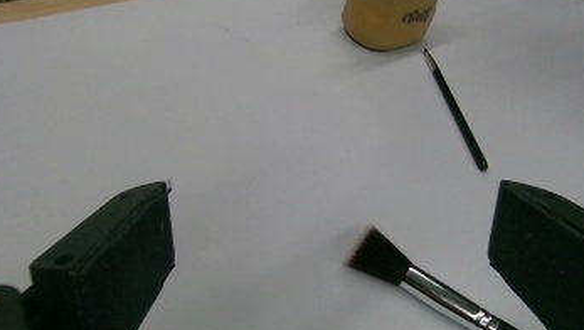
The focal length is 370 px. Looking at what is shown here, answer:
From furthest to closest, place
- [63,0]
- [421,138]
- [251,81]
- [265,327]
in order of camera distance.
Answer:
1. [63,0]
2. [251,81]
3. [421,138]
4. [265,327]

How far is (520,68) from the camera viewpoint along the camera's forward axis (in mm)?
338

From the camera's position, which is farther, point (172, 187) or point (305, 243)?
point (172, 187)

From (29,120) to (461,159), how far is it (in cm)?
30.3

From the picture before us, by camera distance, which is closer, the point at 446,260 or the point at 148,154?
the point at 446,260

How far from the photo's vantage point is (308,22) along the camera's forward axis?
0.37 meters

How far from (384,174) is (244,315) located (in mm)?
126

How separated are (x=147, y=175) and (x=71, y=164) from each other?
0.05 m

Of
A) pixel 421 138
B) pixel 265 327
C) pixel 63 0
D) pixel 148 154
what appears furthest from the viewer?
pixel 63 0

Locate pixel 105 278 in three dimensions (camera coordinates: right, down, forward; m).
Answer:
(-0.034, 0.021, 0.066)

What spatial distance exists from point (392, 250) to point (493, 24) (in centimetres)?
32.5

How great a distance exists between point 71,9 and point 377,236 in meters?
0.41

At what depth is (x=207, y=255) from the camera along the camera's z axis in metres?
0.19

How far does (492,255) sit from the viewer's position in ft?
0.31

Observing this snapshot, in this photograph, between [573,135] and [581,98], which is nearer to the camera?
[573,135]

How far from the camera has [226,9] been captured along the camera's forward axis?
383 mm

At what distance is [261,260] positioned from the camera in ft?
0.64

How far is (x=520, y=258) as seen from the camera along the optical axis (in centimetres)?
8.5

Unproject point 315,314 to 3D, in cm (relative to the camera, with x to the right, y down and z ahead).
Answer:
(1.1, 7.3, 17.5)

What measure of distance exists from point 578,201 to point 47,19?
462 millimetres

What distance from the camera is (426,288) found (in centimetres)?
18.1

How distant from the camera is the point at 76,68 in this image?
30.0cm

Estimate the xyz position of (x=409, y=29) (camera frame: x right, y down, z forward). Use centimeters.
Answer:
(10.5, -12.1, 32.9)
